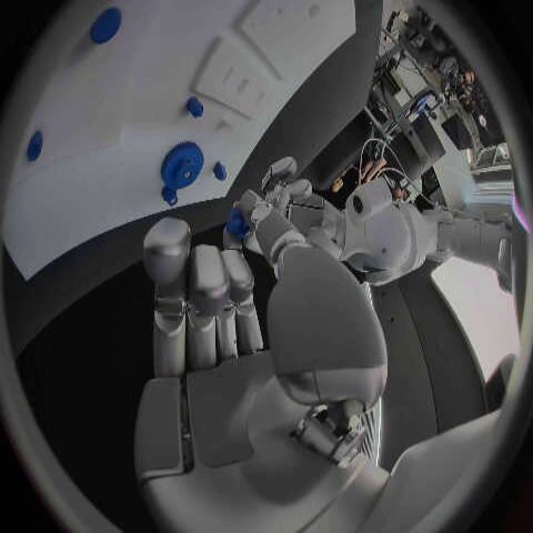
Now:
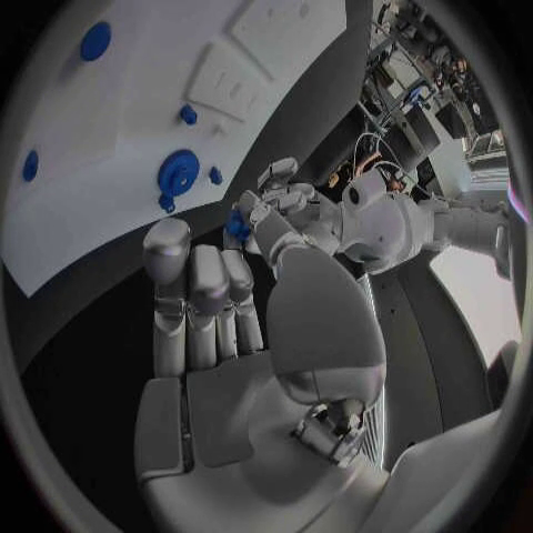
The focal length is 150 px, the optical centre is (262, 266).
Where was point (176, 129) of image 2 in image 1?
[181, 121]
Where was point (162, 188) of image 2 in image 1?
[165, 179]
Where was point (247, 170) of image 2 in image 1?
[251, 168]
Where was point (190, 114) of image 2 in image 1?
[196, 107]
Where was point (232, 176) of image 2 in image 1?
[237, 172]
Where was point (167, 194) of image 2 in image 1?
[170, 186]
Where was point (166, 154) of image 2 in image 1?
[170, 146]
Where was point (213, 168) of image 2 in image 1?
[218, 163]
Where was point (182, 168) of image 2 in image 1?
[186, 160]
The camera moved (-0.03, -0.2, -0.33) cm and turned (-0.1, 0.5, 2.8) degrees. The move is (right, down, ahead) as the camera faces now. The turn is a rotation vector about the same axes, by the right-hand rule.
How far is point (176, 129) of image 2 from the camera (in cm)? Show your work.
In image 1: (181, 121)
Lens distortion: too large to triangulate
Depth ≈ 12.1 cm
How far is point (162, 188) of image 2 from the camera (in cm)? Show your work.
In image 1: (165, 179)
Lens distortion: too large to triangulate
Depth ≈ 15.8 cm
